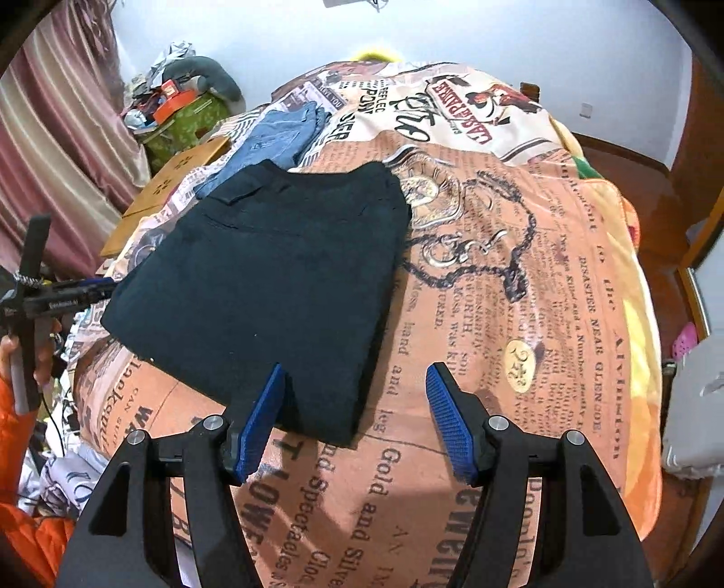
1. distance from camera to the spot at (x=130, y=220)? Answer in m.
0.648
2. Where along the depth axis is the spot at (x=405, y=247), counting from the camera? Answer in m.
0.232
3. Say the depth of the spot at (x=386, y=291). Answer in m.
0.171
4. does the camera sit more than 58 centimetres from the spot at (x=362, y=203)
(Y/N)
N.
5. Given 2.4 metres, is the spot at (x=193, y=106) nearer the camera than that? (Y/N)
Y.
